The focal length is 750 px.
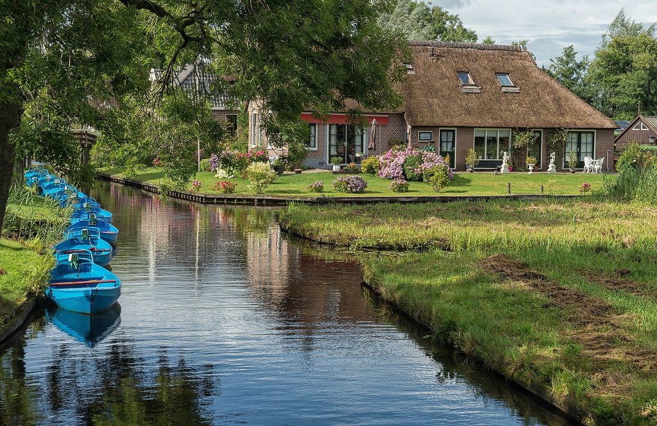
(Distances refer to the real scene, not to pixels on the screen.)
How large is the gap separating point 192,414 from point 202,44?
9.70 meters

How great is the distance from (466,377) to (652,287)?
4.94m

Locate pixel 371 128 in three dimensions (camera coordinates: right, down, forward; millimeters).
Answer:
(2574, -5014, 44500)

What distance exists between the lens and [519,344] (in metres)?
10.4

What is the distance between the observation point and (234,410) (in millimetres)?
9055

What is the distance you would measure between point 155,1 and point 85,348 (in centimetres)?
795

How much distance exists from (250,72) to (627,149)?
35128 mm

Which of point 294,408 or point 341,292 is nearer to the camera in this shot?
point 294,408

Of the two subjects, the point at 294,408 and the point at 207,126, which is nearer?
the point at 294,408

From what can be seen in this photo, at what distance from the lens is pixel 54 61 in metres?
10.7

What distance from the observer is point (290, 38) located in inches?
618

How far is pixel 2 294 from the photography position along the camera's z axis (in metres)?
13.4

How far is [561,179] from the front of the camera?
42688 mm

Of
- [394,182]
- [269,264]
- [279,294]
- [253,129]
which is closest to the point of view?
[279,294]

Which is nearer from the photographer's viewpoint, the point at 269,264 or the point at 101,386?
the point at 101,386

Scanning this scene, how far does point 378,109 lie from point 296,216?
4.74 m

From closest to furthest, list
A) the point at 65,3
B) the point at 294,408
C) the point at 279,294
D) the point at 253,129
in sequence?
the point at 294,408 → the point at 65,3 → the point at 279,294 → the point at 253,129

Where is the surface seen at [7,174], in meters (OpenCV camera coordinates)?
(-5.35, -0.64, 12.47)

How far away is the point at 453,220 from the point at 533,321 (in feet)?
39.1

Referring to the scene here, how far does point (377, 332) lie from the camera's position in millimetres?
12812

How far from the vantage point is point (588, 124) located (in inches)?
1886

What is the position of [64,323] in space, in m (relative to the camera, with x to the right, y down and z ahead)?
(-4.75, 1.98, 13.46)

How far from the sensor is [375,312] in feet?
46.9
